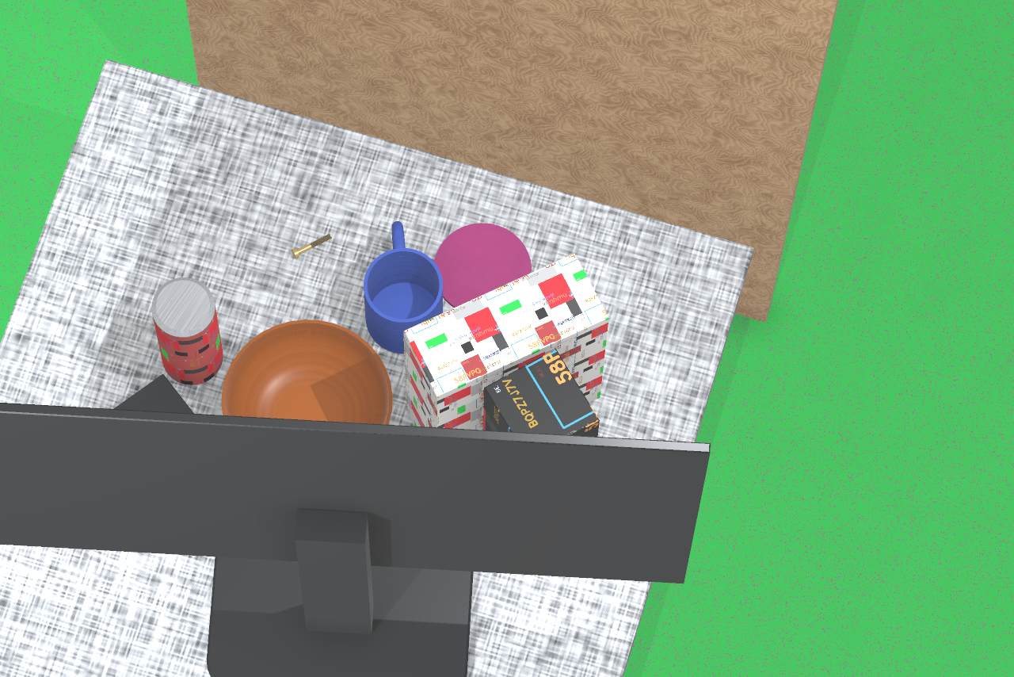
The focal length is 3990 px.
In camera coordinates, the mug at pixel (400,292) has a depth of 3.5 m.
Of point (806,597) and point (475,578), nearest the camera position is point (475,578).
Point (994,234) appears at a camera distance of 4.3 m.
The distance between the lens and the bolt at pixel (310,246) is 3.5 m.
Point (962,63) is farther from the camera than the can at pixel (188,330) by 1.0 m.
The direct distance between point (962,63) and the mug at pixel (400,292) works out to 1.1 m.
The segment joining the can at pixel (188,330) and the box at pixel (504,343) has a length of 0.3 m.
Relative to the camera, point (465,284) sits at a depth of 3.5 m.
